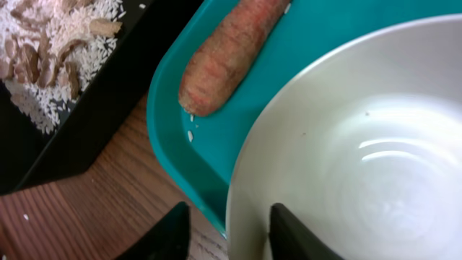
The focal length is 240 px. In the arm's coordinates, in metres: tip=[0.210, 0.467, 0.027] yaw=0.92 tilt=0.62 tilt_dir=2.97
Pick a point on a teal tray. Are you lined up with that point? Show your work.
Teal tray: pixel (321, 24)
Going straight down, the gripper lands at: (247, 200)
Gap right in the picture ≈ 0.041 m
Gap up in the picture ≈ 0.092 m
Picture right, in the arm's axes = (cos(yaw), sin(yaw)) = (cos(0.92), sin(0.92)) = (0.606, 0.796)
Picture up, in the arm's axes = (-sin(yaw), cos(yaw)) = (-0.796, 0.606)
Move = gap right × picture right + gap up × picture up = 0.041 × (0.606, 0.796) + 0.092 × (-0.796, 0.606) = (-0.048, 0.088) m
Goal = tip + move = (0.210, 0.467) + (-0.048, 0.088) = (0.162, 0.555) m
Distance to move = √((-0.048)² + 0.088²) = 0.100 m
Lined up (within 0.02 m)? 0.100 ≥ 0.02, so no
